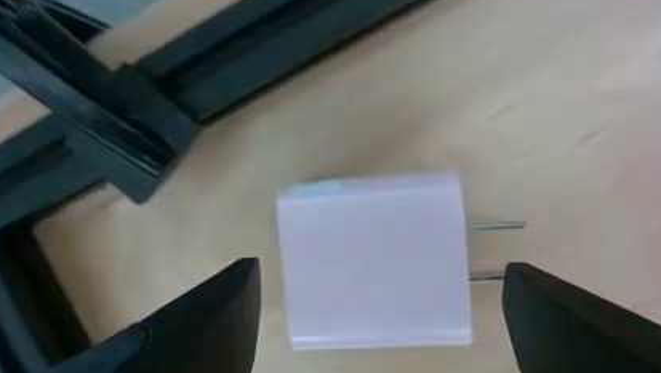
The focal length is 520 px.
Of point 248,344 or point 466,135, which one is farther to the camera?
point 466,135

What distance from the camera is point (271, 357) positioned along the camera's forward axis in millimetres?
143

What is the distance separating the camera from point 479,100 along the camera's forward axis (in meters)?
0.136

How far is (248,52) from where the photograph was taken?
4.98 inches

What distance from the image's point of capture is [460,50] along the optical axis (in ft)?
0.444

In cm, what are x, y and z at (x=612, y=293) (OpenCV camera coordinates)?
(7.5, 2.9, 13.8)

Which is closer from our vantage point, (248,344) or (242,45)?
(248,344)

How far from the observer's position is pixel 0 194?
128mm

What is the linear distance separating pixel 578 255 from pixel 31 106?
5.73 inches

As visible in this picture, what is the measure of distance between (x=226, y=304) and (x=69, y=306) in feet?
0.275

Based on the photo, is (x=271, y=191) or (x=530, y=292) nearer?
(x=530, y=292)

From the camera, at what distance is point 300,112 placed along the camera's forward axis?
0.139m

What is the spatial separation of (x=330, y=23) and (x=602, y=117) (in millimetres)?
74

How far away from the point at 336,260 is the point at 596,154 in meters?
0.075

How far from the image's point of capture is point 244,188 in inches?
5.52

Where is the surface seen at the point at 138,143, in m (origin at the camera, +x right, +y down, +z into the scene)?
(-0.043, -0.010, 0.115)

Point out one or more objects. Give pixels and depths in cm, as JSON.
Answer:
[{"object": "small pink-white plug block", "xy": [376, 260], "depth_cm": 11.5}]

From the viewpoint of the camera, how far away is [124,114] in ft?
0.385
